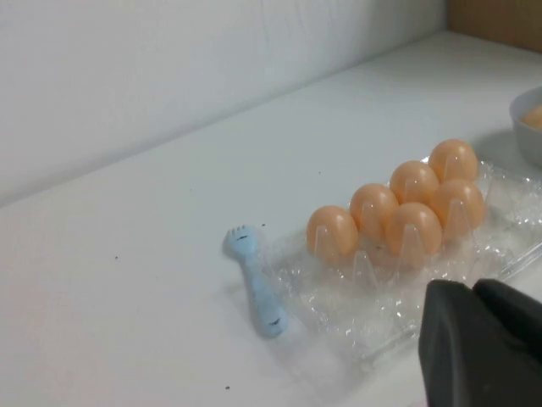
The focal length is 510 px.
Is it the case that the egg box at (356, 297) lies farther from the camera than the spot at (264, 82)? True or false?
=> false
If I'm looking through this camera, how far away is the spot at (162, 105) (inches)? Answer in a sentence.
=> That's 29.2 in.
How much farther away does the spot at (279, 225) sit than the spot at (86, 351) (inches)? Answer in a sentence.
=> My estimate is 3.2 in.
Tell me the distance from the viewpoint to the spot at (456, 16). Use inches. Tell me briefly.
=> Around 34.8 in.
